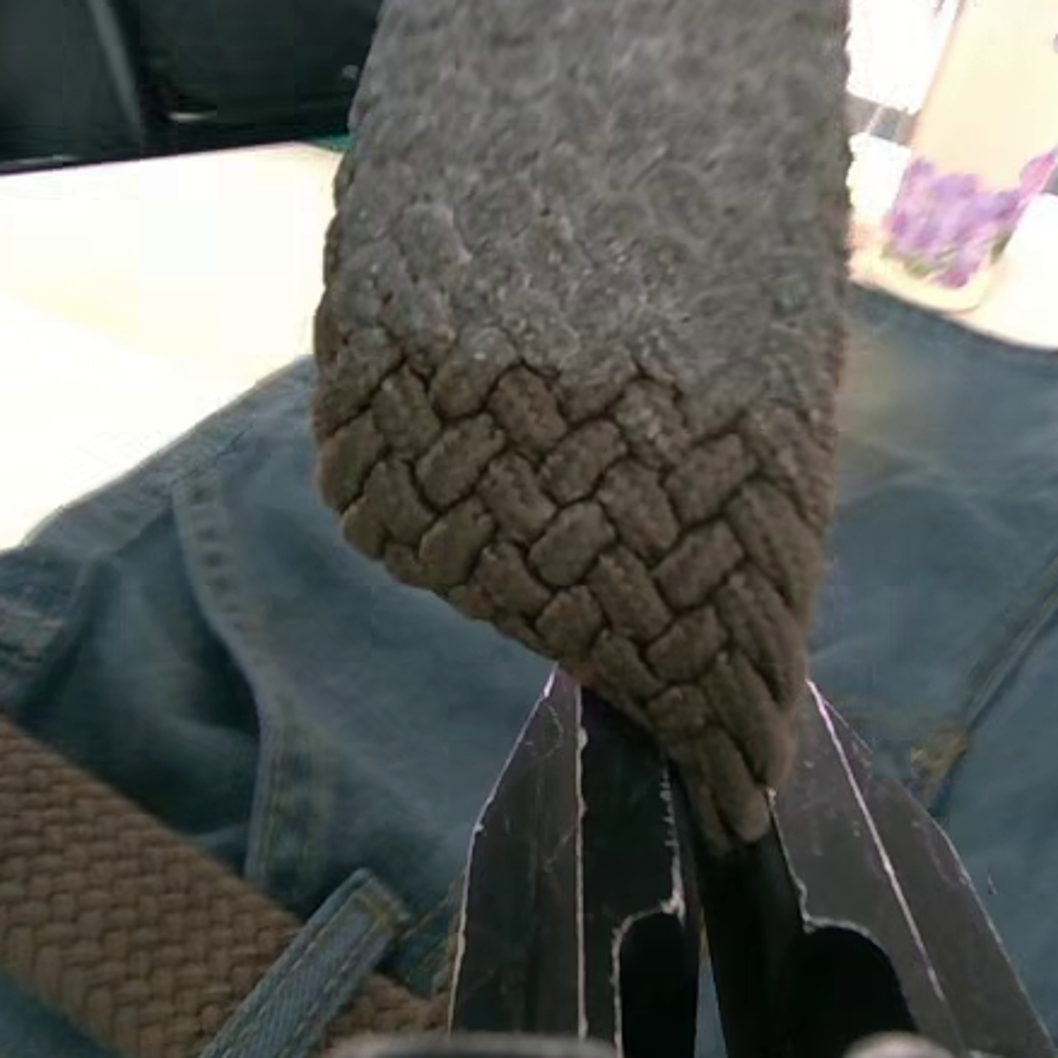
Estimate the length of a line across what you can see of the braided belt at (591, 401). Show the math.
Actual size ≈ 3.8 cm
Edge pixels: (317, 393), (837, 410)
Size in the image = √((837 - 317)² + (410 - 393)²) = 520 px
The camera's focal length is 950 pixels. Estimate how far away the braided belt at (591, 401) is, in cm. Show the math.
Distance = focal length × actual size / size in the image = 950 × 3.8 / 520 = 6.9 cm
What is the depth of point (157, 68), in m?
0.09
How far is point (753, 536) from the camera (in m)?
0.06
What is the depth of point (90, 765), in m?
0.19
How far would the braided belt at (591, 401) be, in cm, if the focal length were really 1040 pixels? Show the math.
Distance = focal length × actual size / size in the image = 1040 × 3.8 / 520 = 7.6 cm
